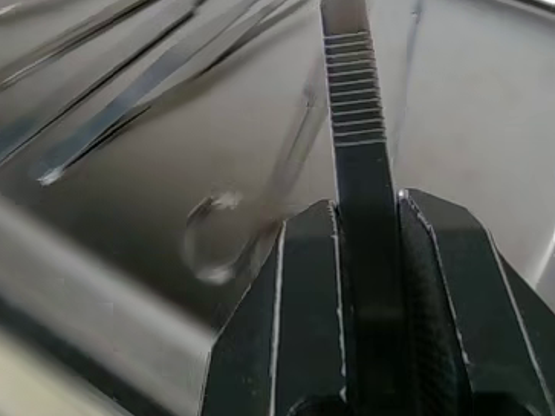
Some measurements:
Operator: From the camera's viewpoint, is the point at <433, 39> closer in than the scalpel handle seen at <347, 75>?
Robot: No.
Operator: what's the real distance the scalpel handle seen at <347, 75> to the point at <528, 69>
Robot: 126 millimeters.
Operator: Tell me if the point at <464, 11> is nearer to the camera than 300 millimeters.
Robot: Yes.
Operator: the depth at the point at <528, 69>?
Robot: 201 millimeters.
